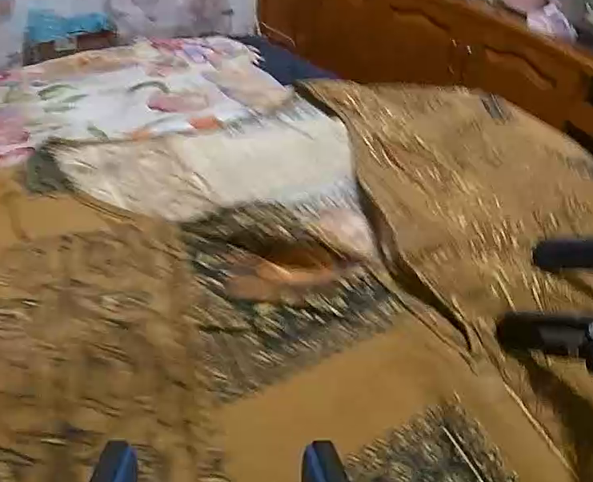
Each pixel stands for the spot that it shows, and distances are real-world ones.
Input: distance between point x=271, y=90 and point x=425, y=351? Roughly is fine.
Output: I'd say 1019 mm.
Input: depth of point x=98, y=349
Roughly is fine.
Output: 152 mm or so.
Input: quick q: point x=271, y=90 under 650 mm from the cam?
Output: no
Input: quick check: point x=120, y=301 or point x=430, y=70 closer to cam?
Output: Point x=120, y=301, it seems.
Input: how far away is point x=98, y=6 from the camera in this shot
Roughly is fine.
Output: I'd say 1705 mm.
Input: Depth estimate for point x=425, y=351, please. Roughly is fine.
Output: Estimated at 169 mm.
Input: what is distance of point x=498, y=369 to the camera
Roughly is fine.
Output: That's 171 mm.
